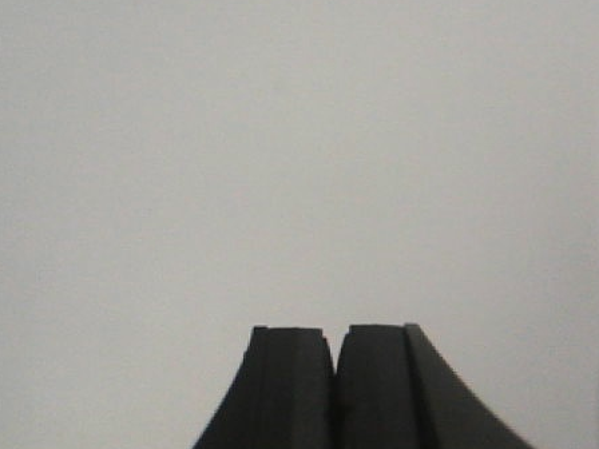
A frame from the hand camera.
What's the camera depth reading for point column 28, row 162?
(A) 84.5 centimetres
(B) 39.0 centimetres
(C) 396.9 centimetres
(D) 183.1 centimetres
A
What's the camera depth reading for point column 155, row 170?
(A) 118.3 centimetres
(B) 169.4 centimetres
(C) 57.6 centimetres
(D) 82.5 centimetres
D
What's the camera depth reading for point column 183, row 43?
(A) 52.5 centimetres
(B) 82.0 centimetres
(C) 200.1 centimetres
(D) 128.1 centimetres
B
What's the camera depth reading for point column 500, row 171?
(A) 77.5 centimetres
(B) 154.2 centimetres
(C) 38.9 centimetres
A
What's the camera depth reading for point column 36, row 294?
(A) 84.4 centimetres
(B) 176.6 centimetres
A
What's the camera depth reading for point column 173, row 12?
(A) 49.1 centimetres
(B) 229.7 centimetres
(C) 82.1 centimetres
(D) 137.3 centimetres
C
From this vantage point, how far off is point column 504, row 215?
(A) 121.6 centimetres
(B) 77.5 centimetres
B
